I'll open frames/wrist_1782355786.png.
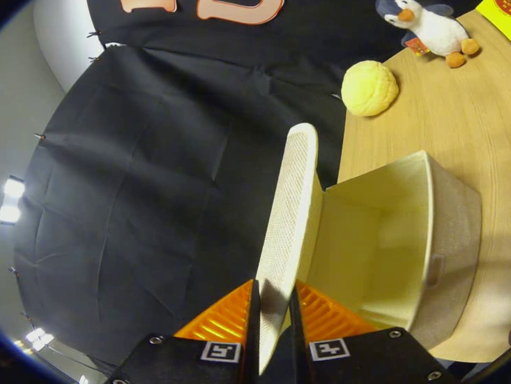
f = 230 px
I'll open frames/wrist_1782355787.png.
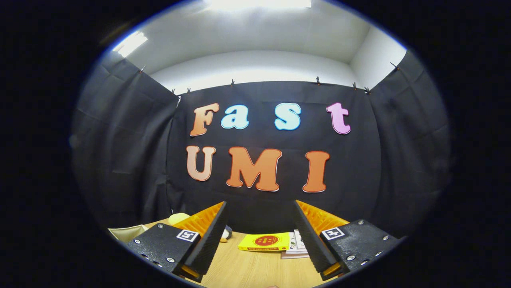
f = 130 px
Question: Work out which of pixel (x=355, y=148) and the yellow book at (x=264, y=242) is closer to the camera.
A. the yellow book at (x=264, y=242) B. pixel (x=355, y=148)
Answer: A

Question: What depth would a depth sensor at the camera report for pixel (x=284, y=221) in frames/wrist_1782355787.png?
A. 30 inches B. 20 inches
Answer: A

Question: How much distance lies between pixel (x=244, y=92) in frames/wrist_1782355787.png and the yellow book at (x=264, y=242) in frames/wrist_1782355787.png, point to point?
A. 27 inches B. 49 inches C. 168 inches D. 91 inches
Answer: B

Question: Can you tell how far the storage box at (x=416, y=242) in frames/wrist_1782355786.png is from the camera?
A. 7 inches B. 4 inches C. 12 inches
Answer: C

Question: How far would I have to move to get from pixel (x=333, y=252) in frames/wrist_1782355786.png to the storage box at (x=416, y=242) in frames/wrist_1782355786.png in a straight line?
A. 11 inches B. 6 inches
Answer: B

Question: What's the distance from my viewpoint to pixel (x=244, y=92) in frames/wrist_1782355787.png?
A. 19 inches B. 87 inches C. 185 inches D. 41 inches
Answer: D

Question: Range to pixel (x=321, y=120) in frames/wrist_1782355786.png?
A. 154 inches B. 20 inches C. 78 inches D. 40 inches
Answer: D

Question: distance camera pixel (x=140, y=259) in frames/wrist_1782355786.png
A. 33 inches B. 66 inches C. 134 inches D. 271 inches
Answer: A

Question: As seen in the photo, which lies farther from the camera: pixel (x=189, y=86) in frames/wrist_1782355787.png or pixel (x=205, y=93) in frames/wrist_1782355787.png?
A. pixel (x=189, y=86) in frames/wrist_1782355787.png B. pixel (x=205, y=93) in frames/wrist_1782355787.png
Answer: A

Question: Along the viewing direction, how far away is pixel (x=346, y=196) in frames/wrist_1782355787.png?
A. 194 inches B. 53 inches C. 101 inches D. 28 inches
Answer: D

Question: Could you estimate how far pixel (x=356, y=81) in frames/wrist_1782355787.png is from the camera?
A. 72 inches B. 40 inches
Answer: B

